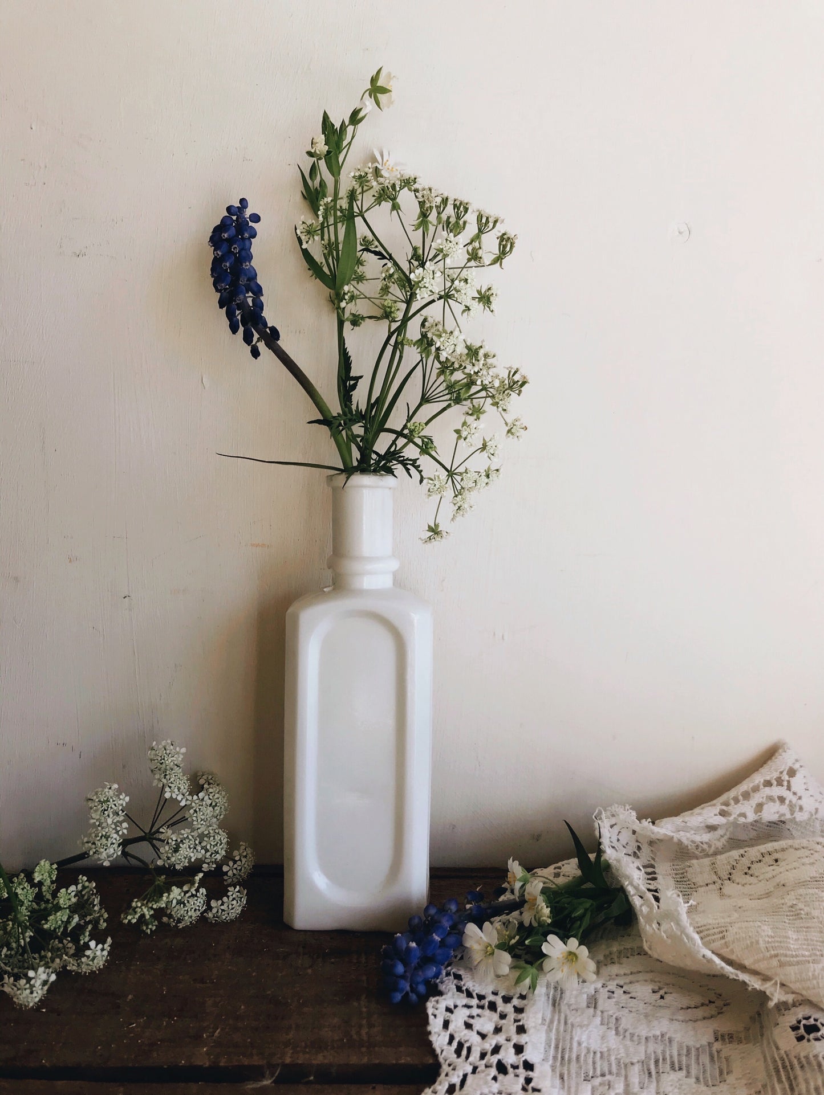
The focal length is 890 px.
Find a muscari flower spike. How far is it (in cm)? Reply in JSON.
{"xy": [239, 274], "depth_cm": 35.0}
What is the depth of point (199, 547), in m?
0.387
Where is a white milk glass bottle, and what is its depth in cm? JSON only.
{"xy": [356, 730], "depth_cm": 35.0}
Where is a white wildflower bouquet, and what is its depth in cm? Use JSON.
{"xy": [400, 295], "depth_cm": 37.4}
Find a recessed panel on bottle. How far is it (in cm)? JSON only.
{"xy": [360, 750], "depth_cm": 35.0}
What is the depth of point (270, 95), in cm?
36.9
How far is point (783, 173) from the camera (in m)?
0.383
